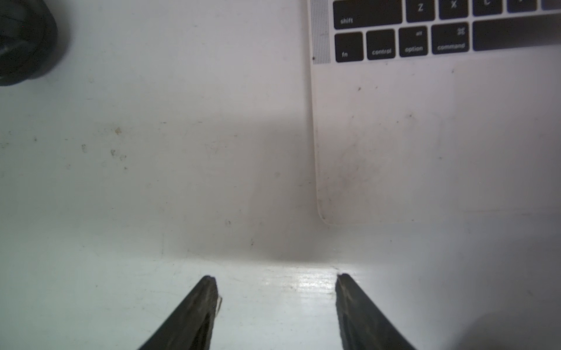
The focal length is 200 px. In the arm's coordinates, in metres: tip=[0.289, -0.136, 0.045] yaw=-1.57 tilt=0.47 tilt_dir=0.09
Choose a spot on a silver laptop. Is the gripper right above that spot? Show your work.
Silver laptop: pixel (437, 77)
Going straight down, the gripper lands at: (280, 252)
Gap right in the picture ≈ 0.094 m
Gap up in the picture ≈ 0.104 m
Picture right, in the arm's axes = (cos(yaw), sin(yaw)) = (cos(-1.57), sin(-1.57)) = (0.001, -1.000)
Picture up, in the arm's axes = (-sin(yaw), cos(yaw)) = (1.000, 0.001)
Move = gap right × picture right + gap up × picture up = 0.094 × (0.001, -1.000) + 0.104 × (1.000, 0.001) = (0.104, -0.094) m
Target = tip + move = (0.289, -0.136) + (0.104, -0.094) = (0.393, -0.230) m
Distance to move = √(0.104² + (-0.094)²) = 0.140 m
Lined up (within 0.02 m)? 0.140 ≥ 0.02, so no
